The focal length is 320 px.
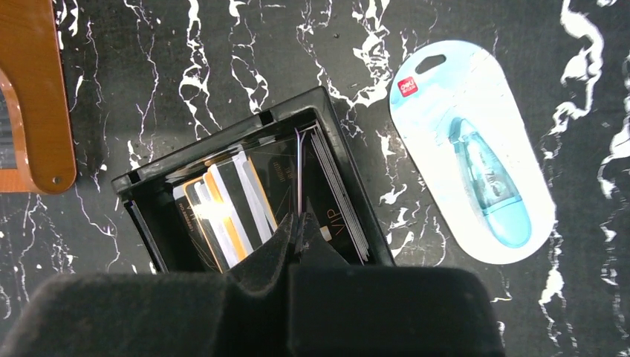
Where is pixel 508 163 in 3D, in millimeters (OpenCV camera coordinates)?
(137, -13, 227)

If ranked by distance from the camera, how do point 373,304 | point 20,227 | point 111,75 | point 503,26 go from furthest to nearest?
1. point 20,227
2. point 111,75
3. point 503,26
4. point 373,304

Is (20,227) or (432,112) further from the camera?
(20,227)

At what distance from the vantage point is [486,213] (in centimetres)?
22.3

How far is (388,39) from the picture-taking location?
23.2 cm

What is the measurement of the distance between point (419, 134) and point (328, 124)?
0.095m

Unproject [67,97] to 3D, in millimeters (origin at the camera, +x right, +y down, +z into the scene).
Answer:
(-215, -73, 276)

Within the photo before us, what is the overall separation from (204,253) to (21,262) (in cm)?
19.7

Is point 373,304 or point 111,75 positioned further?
point 111,75

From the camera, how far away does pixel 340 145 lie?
0.565 feet

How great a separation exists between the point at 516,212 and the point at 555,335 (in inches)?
4.37

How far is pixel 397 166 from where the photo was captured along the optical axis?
9.58 inches

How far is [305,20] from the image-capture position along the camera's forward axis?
0.238 meters

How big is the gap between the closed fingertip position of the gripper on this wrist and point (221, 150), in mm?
68

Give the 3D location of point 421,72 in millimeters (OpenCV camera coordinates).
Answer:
(76, -78, 230)

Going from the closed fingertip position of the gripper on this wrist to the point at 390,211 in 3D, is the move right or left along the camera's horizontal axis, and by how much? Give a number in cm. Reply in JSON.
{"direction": "right", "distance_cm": 6.6}

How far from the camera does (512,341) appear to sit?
250 mm

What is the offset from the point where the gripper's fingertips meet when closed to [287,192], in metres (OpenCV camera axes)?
(-0.013, -0.010, 0.088)

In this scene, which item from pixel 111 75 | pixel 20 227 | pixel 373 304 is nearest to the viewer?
pixel 373 304

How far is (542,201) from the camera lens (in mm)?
227

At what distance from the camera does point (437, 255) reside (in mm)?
249

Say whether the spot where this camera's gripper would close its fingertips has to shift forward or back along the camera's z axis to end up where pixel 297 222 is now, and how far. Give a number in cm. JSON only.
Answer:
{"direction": "back", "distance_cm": 2.1}

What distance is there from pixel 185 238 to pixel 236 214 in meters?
0.063

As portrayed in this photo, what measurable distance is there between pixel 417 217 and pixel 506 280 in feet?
0.273

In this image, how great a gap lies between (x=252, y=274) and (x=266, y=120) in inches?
4.52

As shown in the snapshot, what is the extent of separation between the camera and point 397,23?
0.229 m

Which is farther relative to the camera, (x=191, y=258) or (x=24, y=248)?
(x=24, y=248)
